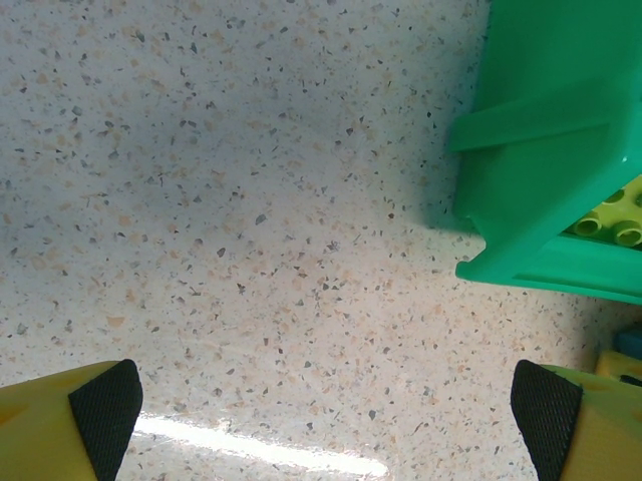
Depth comparison of the point at (426,98) and the point at (138,348): the farther is the point at (426,98).
The point at (319,239) lies at roughly 154 mm from the camera.
In camera coordinates, the point at (372,263) has a depth of 162 mm.
